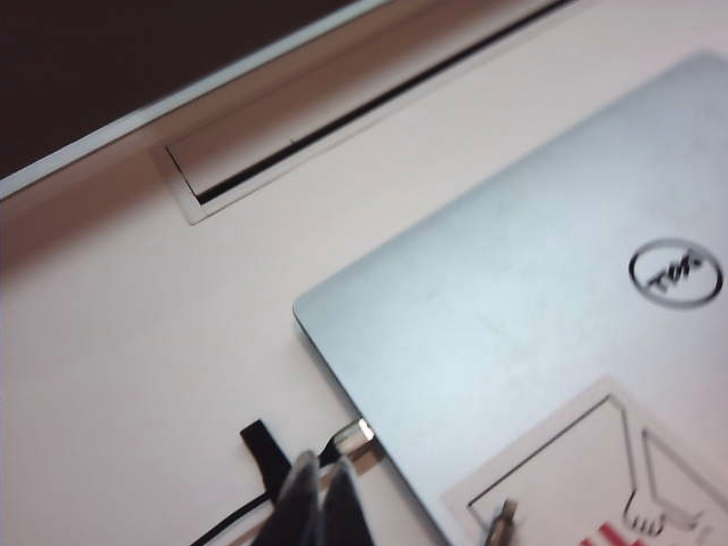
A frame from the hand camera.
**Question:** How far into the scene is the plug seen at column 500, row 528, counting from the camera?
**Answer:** around 19.4 centimetres

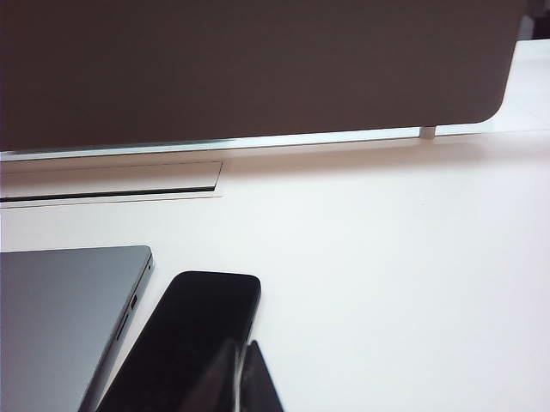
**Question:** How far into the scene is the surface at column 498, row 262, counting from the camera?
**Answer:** around 36.0 centimetres

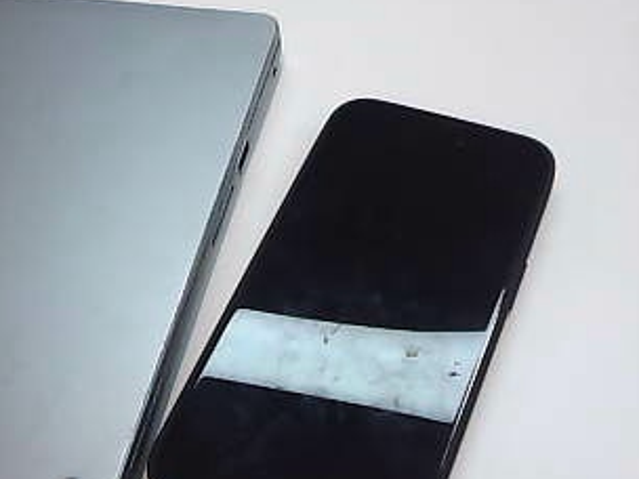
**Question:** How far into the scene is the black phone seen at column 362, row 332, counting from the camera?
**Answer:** around 30.4 centimetres

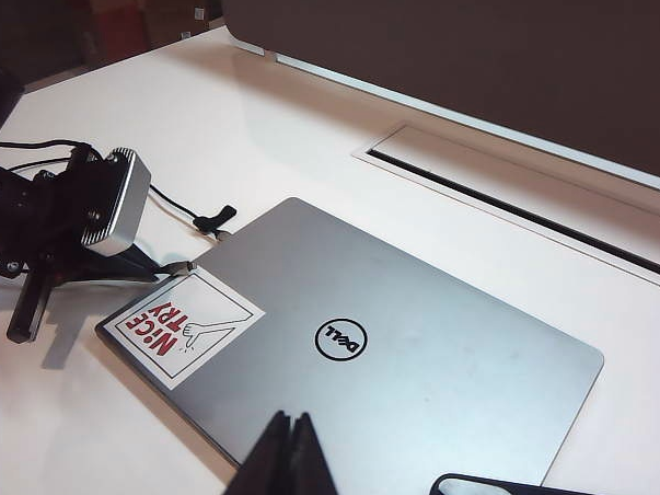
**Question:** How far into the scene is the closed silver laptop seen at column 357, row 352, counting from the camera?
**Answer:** around 37.5 centimetres

